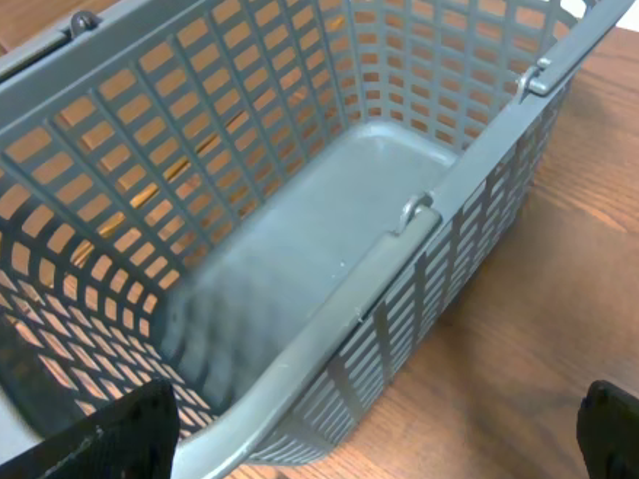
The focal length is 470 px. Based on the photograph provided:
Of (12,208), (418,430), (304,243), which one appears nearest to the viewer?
(12,208)

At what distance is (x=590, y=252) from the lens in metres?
0.454

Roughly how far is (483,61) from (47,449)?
1.416 feet

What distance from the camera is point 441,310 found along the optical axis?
412 millimetres

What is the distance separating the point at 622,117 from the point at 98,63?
0.561 metres

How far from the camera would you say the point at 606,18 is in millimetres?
240

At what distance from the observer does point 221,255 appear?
0.513 meters

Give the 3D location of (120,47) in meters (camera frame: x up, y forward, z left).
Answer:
(0.138, 0.355, 0.142)

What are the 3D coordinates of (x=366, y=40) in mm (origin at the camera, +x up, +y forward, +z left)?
(214, 504, -51)

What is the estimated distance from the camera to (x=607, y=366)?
39.3 cm

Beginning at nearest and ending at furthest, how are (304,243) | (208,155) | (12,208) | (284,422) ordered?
(284,422), (12,208), (208,155), (304,243)

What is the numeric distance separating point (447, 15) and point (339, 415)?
355 mm

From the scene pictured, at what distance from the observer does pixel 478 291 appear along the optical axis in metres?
0.457

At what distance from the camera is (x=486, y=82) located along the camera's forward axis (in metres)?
0.443

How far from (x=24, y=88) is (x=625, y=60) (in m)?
0.674

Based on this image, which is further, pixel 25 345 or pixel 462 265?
pixel 462 265

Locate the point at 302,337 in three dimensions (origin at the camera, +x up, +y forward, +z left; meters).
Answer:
(-0.037, 0.179, 0.006)

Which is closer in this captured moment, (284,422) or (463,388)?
(284,422)

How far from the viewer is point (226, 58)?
417mm

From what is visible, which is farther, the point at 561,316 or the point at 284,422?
the point at 561,316

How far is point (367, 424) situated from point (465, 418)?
85 mm

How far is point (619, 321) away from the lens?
0.411 m
